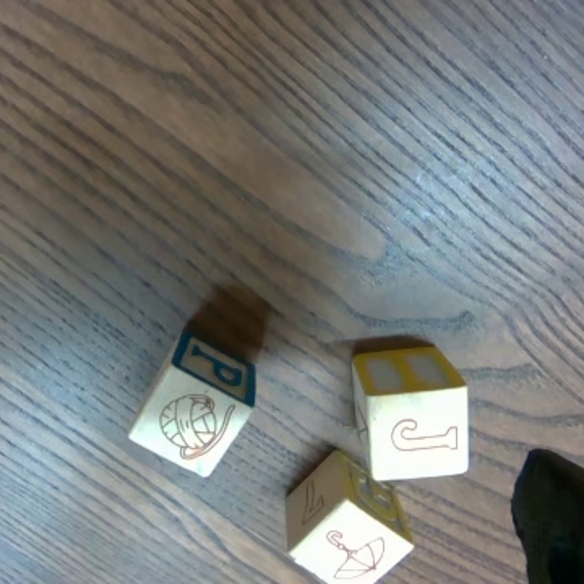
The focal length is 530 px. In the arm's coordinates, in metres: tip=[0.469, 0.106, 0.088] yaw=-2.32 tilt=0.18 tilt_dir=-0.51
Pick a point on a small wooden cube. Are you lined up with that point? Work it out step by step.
Small wooden cube: pixel (200, 403)
Spot straight below the gripper: (241, 315)
Error right in the picture ≈ -0.012 m
Error up in the picture ≈ -0.018 m
Picture right, in the arm's axes = (cos(yaw), sin(yaw)) = (cos(-2.32), sin(-2.32)) = (-0.681, -0.732)
Picture up, in the arm's axes = (-sin(yaw), cos(yaw)) = (0.732, -0.681)
Move = error right × picture right + error up × picture up = -0.012 × (-0.681, -0.732) + (-0.018) × (0.732, -0.681) = (-0.005, 0.021) m
Goal = tip + move = (0.469, 0.106) + (-0.005, 0.021) = (0.464, 0.127) m
Distance to move = √((-0.005)² + 0.021²) = 0.022 m
Lined up (within 0.02 m)? 0.022 ≥ 0.02, so no
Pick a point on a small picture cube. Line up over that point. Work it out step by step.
Small picture cube: pixel (409, 383)
Spot straight below the gripper: (241, 315)
Error right in the picture ≈ 0.052 m
Error up in the picture ≈ -0.012 m
Picture right, in the arm's axes = (cos(yaw), sin(yaw)) = (cos(-2.32), sin(-2.32)) = (-0.681, -0.732)
Picture up, in the arm's axes = (-sin(yaw), cos(yaw)) = (0.732, -0.681)
Move = error right × picture right + error up × picture up = 0.052 × (-0.681, -0.732) + (-0.012) × (0.732, -0.681) = (-0.044, -0.030) m
Goal = tip + move = (0.469, 0.106) + (-0.044, -0.030) = (0.425, 0.076) m
Distance to move = √((-0.044)² + (-0.030)²) = 0.053 m
Lined up to begin with (within 0.02 m)? 0.053 ≥ 0.02, so no
